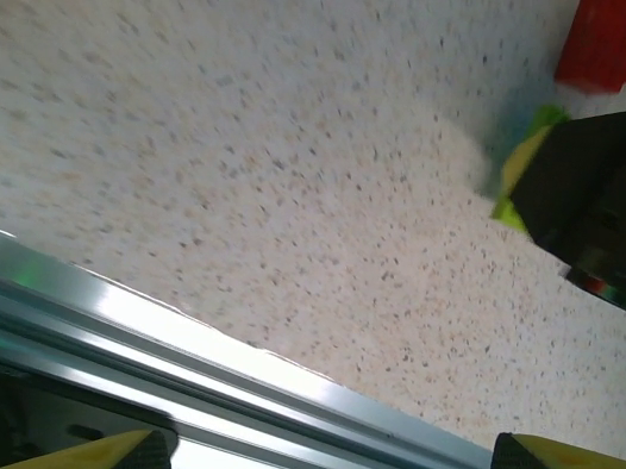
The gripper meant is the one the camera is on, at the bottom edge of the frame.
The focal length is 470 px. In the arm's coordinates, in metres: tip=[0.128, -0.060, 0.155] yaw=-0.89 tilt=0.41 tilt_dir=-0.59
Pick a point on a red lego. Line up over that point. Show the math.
Red lego: at (605, 38)
Where the gripper would land: (212, 258)
Error right in the picture ≈ 0.206 m
Error up in the picture ≈ 0.101 m
Picture right, in the arm's axes = (cos(yaw), sin(yaw)) = (cos(-0.89), sin(-0.89)) = (0.629, -0.777)
Picture up, in the arm's axes = (-sin(yaw), cos(yaw)) = (0.777, 0.629)
Move = error right × picture right + error up × picture up = 0.206 × (0.629, -0.777) + 0.101 × (0.777, 0.629) = (0.208, -0.097) m
Target = tip + move = (0.128, -0.060) + (0.208, -0.097) = (0.336, -0.157) m
Length of the move = √(0.208² + (-0.097)²) = 0.230 m
Lined up before the move (within 0.02 m)? 0.230 ≥ 0.02, so no
